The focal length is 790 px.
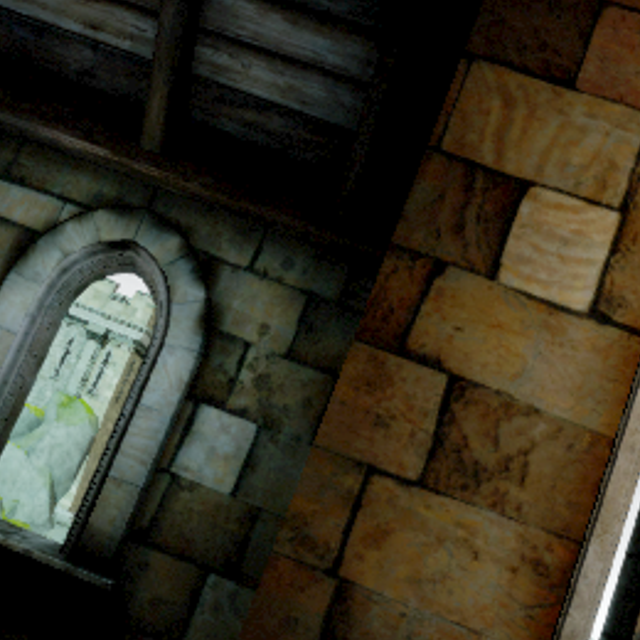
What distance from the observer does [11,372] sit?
15.7 feet

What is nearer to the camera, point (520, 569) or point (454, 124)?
point (520, 569)

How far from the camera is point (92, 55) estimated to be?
471 cm

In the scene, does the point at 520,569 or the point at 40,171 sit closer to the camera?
the point at 520,569

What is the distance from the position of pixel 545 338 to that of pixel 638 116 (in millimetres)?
995

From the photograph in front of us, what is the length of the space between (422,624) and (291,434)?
203cm

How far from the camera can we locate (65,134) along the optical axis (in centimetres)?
477

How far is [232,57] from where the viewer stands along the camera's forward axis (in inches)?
177

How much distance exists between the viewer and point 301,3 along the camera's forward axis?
425 centimetres

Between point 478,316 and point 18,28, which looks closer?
point 478,316

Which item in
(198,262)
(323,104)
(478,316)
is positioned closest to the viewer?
(478,316)

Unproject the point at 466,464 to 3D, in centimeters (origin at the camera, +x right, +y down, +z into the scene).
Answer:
(53, 53, 289)

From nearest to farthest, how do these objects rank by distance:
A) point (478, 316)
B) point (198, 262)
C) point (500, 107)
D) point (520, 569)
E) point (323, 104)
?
point (520, 569) < point (478, 316) < point (500, 107) < point (323, 104) < point (198, 262)

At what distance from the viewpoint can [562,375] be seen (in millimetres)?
2969

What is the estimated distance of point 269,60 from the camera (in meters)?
4.44

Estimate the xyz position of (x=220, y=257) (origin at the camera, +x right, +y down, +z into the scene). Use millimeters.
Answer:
(-631, -389, 4935)

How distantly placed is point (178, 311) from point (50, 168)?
1289mm

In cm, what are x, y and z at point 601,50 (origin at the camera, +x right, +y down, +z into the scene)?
(114, -109, 328)

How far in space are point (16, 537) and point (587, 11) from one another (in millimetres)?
4048

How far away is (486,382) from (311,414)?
1901mm

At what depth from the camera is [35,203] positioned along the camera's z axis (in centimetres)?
502

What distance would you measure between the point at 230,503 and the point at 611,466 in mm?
2407

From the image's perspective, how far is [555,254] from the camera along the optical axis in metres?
3.08
